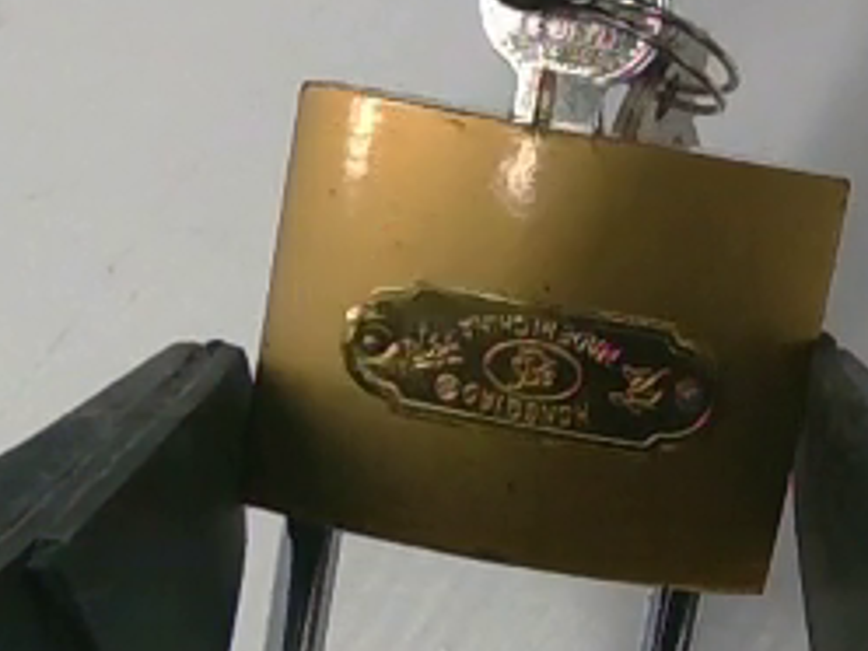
Q: Down or up in the picture: which way must the brass padlock go to end up at the silver key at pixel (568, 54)? Return JSON.
A: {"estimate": "up"}
Q: Quick one: the brass padlock narrower than 3 inches? Return JSON.
A: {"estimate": true}
